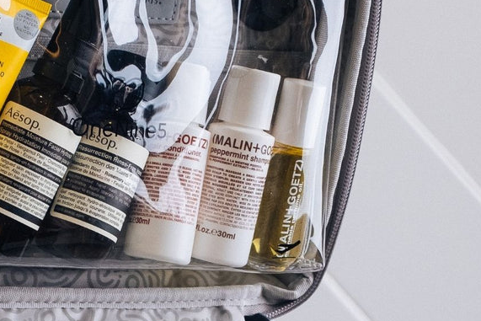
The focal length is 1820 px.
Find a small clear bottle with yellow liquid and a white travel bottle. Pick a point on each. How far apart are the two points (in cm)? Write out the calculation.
Small clear bottle with yellow liquid: at (294, 182), depth ≈ 89.2 cm
White travel bottle: at (235, 168), depth ≈ 87.2 cm
Difference across the image ≈ 3.1 cm
Depth difference = 89.2 - 87.2 = 2.0 cm
Straight-line distance = √(difference across the image² + depth difference²) = √(3.1² + 2.0²) = 3.7 cm
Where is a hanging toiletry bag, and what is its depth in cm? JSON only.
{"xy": [73, 314], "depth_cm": 90.1}
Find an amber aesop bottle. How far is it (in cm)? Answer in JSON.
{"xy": [36, 134], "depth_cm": 83.8}
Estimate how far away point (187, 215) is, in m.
0.87
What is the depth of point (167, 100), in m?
0.87
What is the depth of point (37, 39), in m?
0.86
